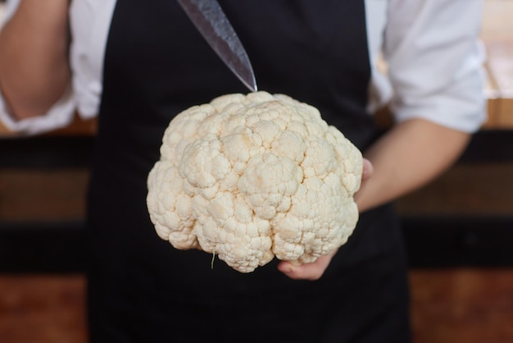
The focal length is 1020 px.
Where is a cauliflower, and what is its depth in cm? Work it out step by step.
Location: (255, 182)
Edges: (148, 176), (358, 187)
Span in the image = √((358 - 148)² + (187 - 176)²) = 210 px
Actual span ≈ 19.0 cm
Distance = focal length · actual span / span in the image = 1020 · 19.0 / 210 = 92.3 cm
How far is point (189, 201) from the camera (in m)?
0.945
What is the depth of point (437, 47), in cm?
114.5
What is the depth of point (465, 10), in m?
1.136
